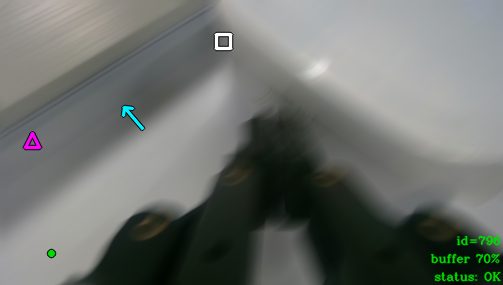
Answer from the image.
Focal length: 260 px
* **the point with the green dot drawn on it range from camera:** 4.2 inches.
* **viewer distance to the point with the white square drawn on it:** 6.5 inches.
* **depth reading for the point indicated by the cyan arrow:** 5.5 inches.
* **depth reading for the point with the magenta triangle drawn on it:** 5.0 inches.
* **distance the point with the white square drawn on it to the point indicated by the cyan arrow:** 2.9 inches.
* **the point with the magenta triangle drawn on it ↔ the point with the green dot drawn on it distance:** 2.3 inches.
